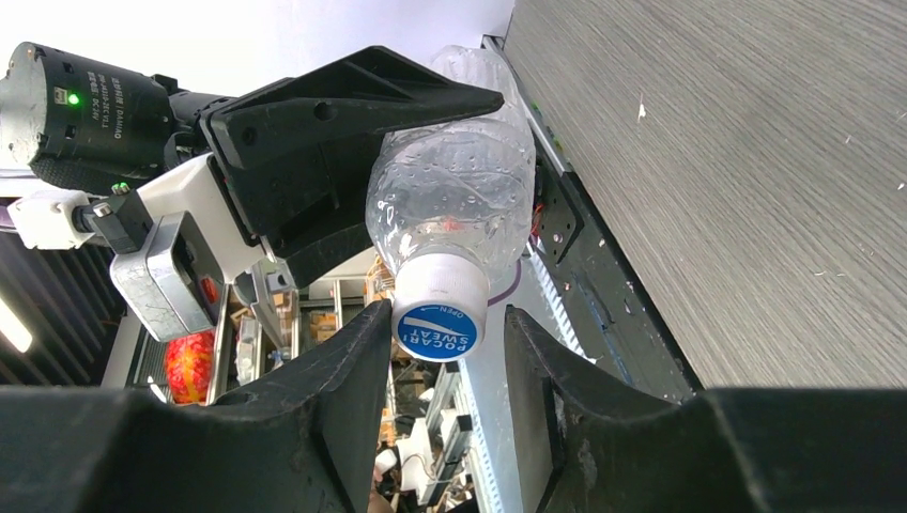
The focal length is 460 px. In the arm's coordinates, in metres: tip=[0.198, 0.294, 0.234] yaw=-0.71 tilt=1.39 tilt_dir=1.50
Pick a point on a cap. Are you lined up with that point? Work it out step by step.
Cap: pixel (442, 282)
Spot straight below the gripper: (901, 300)
Gap right in the picture ≈ 0.010 m (measured in the arm's xy plane; from this camera angle, the point appears left of the landing spot)
Gap up in the picture ≈ 0.010 m
Picture right, in the arm's axes = (cos(yaw), sin(yaw)) = (cos(-0.71), sin(-0.71)) = (0.758, -0.652)
Picture up, in the arm's axes = (-sin(yaw), cos(yaw)) = (0.652, 0.758)
Move = gap right × picture right + gap up × picture up = 0.010 × (0.758, -0.652) + 0.010 × (0.652, 0.758) = (0.014, 0.001) m
New position = tip + move = (0.198, 0.294) + (0.014, 0.001) = (0.212, 0.295) m
Distance to move = √(0.014² + 0.001²) = 0.014 m
Lined up (within 0.02 m)? 0.014 < 0.02, so yes
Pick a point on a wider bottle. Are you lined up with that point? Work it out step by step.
Wider bottle: pixel (448, 208)
Spot straight below the gripper: (901, 300)
Gap right in the picture ≈ -0.019 m
Gap up in the picture ≈ 0.036 m
Picture right, in the arm's axes = (cos(yaw), sin(yaw)) = (cos(-0.71), sin(-0.71)) = (0.758, -0.652)
Picture up, in the arm's axes = (-sin(yaw), cos(yaw)) = (0.652, 0.758)
Move = gap right × picture right + gap up × picture up = -0.019 × (0.758, -0.652) + 0.036 × (0.652, 0.758) = (0.009, 0.040) m
New position = tip + move = (0.198, 0.294) + (0.009, 0.040) = (0.207, 0.334) m
Distance to move = √(0.009² + 0.040²) = 0.041 m
Lined up (within 0.02 m)? 0.041 ≥ 0.02, so no
